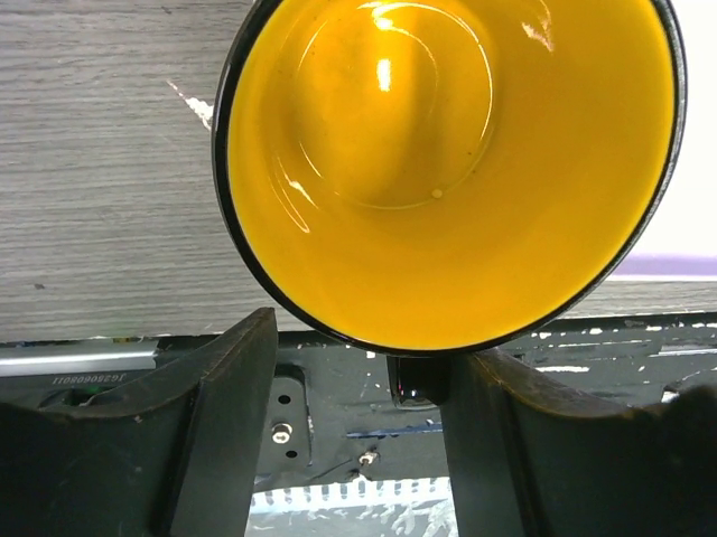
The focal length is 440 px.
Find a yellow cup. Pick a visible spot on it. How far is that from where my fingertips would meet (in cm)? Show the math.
Where the fingertips would meet: at (352, 320), depth ≈ 14.9 cm
Yellow cup: at (439, 168), depth ≈ 14.1 cm
Forward = object depth - fingertip depth = 14.1 - 14.9 = -0.8 cm
Right of the fingertips ≈ 2.8 cm
Down from the fingertips ≈ -5.0 cm
Total distance = √(forward² + right² + down²) = √((-0.8)² + 2.8² + (-5.0)²) = 5.8 cm
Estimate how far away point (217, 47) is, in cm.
14.5
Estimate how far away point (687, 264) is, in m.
0.198
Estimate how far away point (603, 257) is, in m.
0.090
